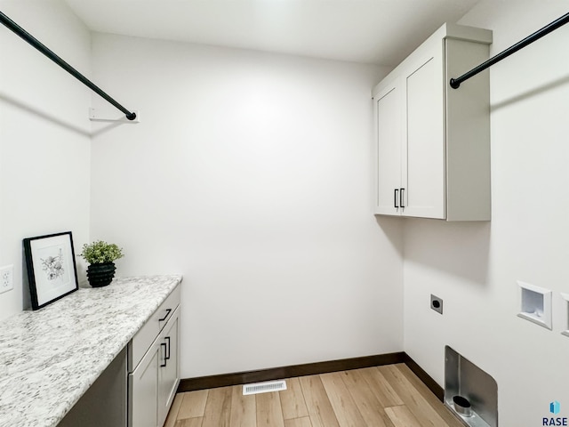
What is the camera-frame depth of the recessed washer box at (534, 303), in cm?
120.7
